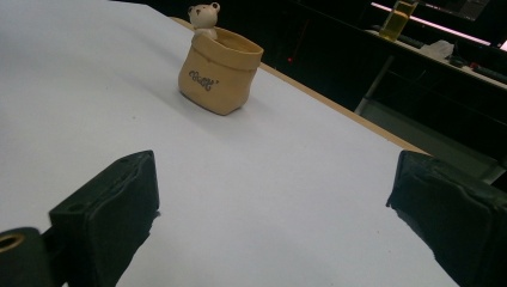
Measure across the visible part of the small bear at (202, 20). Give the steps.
Actual size ≈ 2.7 cm
Edges: (190, 20), (217, 20)
Size in the image = 217 - 190 = 27 px
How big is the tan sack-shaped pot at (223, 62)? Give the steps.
Actual size ≈ 7.5 cm
Edges: (186, 58), (250, 82)
Size in the image = sqrt((250 - 186)^2 + (82 - 58)^2) = 68 px
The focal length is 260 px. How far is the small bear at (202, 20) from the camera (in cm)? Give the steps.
Distance = focal length * actual size / size in the image = 260 * 2.7 / 27 = 26.0 cm
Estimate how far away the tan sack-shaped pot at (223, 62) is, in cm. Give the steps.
Distance = focal length * actual size / size in the image = 260 * 7.5 / 68 = 28.7 cm
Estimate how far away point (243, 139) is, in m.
0.274
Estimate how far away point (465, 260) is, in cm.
6.3
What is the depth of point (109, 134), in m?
0.216
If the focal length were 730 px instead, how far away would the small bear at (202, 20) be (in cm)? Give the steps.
Distance = focal length * actual size / size in the image = 730 * 2.7 / 27 = 73.0 cm
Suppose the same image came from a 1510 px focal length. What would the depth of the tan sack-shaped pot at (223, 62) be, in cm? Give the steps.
Distance = focal length * actual size / size in the image = 1510 * 7.5 / 68 = 166.5 cm
